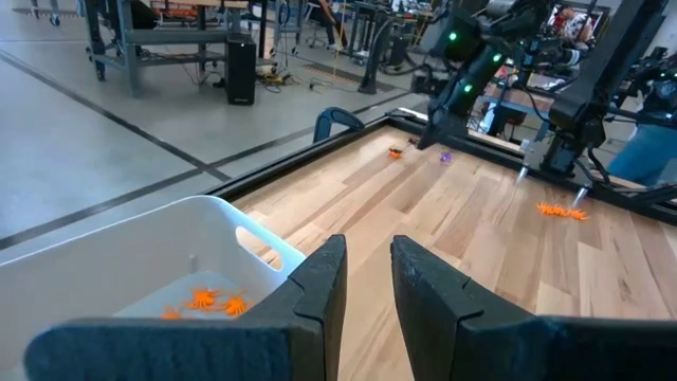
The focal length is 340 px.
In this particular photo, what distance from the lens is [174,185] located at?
6.700ft

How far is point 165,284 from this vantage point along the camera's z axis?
304 mm

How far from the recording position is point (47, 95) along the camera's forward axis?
2849mm

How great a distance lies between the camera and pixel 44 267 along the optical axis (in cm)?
22.0

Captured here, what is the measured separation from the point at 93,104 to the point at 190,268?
3318 mm

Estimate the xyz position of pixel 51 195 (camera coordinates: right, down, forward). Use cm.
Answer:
(-151.7, 1.0, 177.6)

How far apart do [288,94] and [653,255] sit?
390.7 centimetres

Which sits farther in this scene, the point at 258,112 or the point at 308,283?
the point at 258,112

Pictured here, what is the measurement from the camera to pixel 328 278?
74 mm

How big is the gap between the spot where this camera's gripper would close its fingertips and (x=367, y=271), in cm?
27.2

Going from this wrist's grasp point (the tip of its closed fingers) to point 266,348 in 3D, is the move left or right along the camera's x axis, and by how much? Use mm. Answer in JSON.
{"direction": "left", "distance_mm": 18}

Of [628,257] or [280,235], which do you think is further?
[628,257]

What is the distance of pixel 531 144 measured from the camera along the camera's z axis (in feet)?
2.422

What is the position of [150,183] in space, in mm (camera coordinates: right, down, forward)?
(-1123, -57, 2014)

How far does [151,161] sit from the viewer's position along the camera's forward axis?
224.9 cm

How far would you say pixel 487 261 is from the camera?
1.379ft

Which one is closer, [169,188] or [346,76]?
[169,188]

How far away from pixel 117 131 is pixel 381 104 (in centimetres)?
286.8

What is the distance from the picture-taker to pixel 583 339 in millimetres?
36

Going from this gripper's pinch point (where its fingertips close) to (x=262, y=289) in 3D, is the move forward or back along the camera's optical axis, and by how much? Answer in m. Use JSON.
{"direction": "forward", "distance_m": 0.186}

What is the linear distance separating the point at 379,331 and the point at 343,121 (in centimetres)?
47.8

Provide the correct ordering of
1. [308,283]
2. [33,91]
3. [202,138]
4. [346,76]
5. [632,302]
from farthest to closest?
[346,76] → [33,91] → [202,138] → [632,302] → [308,283]

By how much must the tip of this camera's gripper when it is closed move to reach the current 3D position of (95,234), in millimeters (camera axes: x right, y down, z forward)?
(-182, 10, 129)

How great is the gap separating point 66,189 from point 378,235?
6.813ft

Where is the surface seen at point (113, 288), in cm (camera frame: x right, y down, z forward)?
(-17.8, 7.5, 26.6)

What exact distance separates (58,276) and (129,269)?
4.7cm

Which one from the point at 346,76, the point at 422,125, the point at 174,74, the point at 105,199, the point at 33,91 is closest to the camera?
the point at 422,125
